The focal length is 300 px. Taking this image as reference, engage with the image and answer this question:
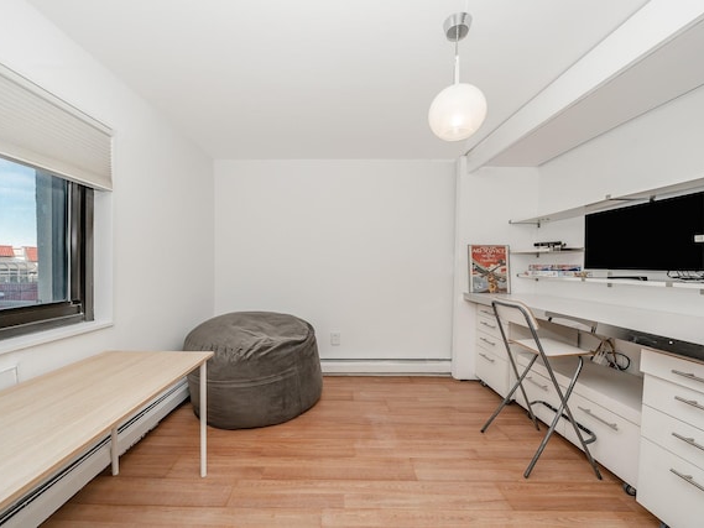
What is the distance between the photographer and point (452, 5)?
4.32ft

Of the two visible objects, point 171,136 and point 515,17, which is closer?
point 515,17

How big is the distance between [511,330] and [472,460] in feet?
3.62

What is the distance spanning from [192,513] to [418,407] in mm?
1660

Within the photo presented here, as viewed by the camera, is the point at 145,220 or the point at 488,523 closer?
the point at 488,523

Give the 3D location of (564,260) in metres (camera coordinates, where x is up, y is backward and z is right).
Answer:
(0.03, -2.71, 1.98)

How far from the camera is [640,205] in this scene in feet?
6.01

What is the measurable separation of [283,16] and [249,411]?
234cm

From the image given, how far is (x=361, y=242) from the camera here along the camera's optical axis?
3.25 metres

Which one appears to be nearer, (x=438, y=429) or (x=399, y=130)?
(x=438, y=429)

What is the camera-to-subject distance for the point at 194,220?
2.85 metres

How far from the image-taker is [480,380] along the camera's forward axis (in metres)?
2.93

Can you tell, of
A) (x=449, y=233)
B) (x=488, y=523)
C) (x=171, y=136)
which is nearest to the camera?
(x=488, y=523)

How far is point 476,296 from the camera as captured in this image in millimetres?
2731

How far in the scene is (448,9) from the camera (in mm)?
1338

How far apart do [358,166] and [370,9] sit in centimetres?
188

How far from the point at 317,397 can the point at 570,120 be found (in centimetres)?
277

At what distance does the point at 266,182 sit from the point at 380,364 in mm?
2310

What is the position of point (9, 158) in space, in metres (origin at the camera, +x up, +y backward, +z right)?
(0.45, -1.31, -1.45)

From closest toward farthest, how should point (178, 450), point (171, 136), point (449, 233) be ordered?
point (178, 450)
point (171, 136)
point (449, 233)

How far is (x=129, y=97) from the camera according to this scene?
200 centimetres

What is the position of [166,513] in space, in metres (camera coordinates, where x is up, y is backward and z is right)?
(-1.19, -1.45, -0.88)

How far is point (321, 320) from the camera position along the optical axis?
128 inches
